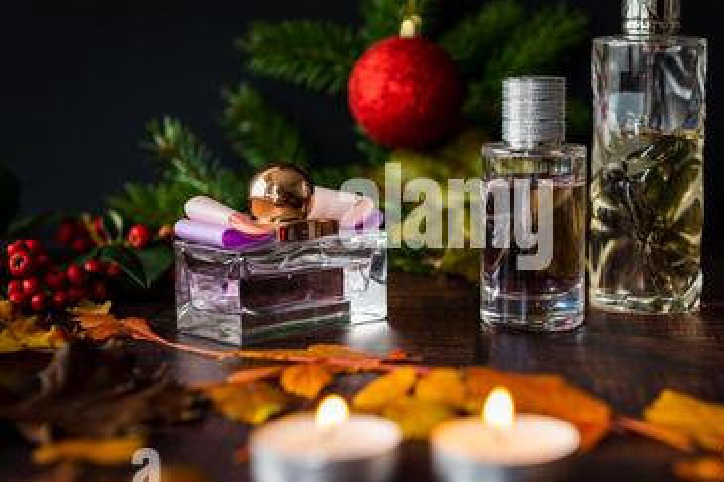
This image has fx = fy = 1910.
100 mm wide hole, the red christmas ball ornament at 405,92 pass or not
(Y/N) Y
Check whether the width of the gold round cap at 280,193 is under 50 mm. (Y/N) Y
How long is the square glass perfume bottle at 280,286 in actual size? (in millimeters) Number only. 77
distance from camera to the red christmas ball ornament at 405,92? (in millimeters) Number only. 812
